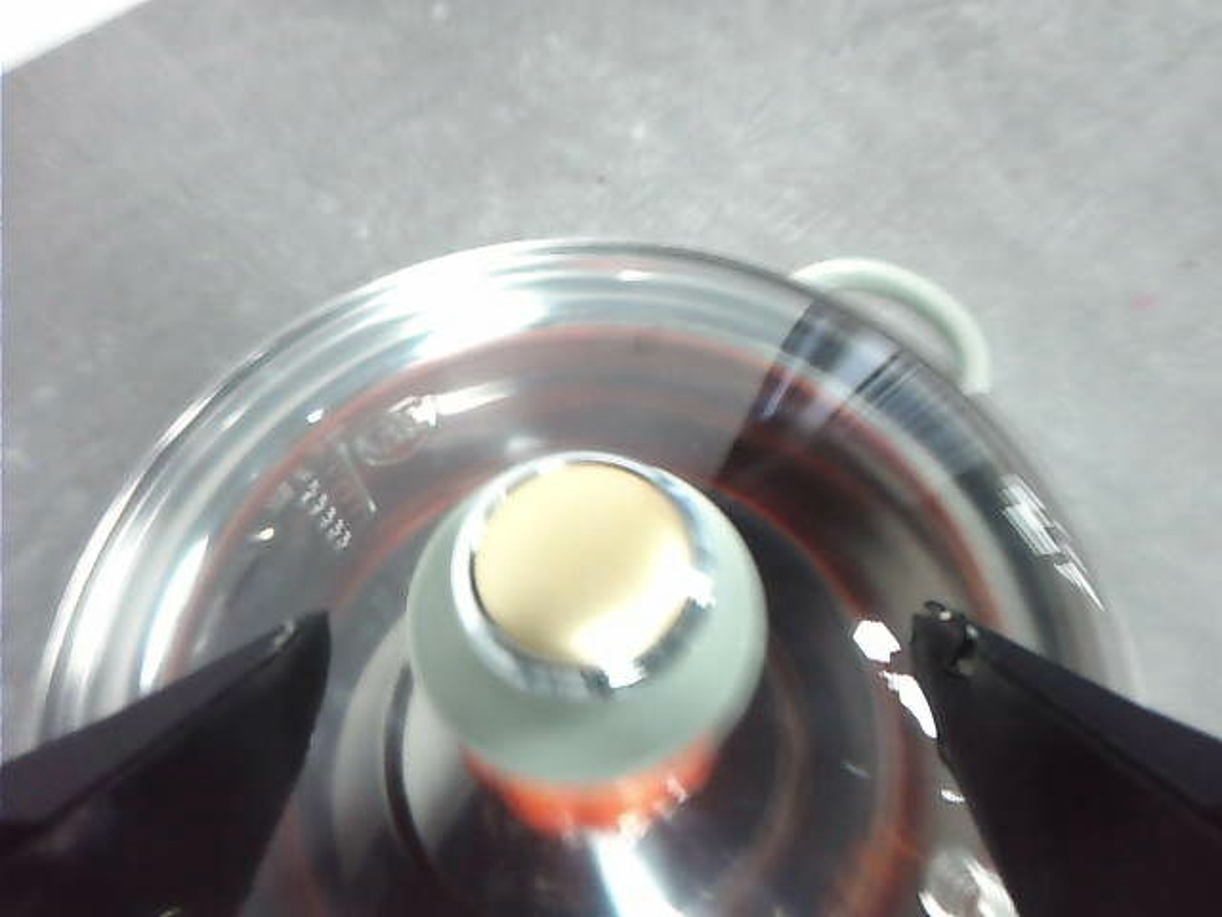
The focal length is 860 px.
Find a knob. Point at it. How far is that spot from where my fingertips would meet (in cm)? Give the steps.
Where the fingertips would meet: at (624, 634), depth ≈ 13.3 cm
Knob: at (587, 616), depth ≈ 14.9 cm
Ahead = object depth - fingertip depth = 14.9 - 13.3 = 1.6 cm
Right of the fingertips ≈ -0.6 cm
Down from the fingertips ≈ 0.0 cm
Straight-line distance = sqrt(ahead^2 + right^2 + down^2) = sqrt(1.6^2 + (-0.6)^2 + 0.0^2) = 1.7 cm
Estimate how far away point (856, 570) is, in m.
0.263
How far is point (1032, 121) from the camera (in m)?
0.477
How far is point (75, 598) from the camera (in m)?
0.208
